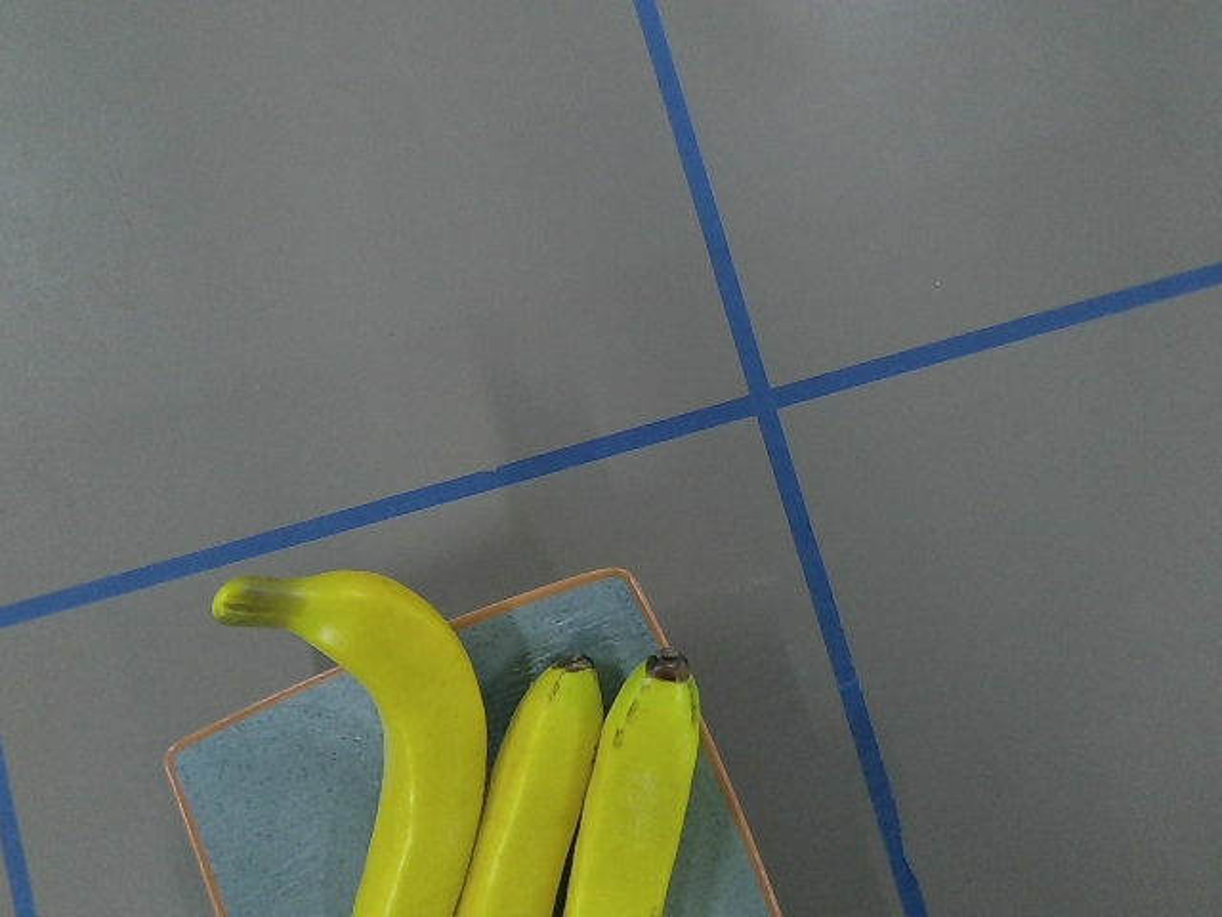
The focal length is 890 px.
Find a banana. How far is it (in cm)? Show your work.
Location: (545, 759)
Opposite edges: (492, 779), (580, 802)
Size in pixels = sqrt((580 - 492)^2 + (802 - 779)^2) = 91 px
Real size: about 3.7 cm
Distance = focal length * real size / size in pixels = 890 * 3.7 / 91 = 36.2 cm
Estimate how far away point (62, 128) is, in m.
0.454
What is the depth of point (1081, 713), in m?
0.408
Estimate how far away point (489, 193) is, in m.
0.441
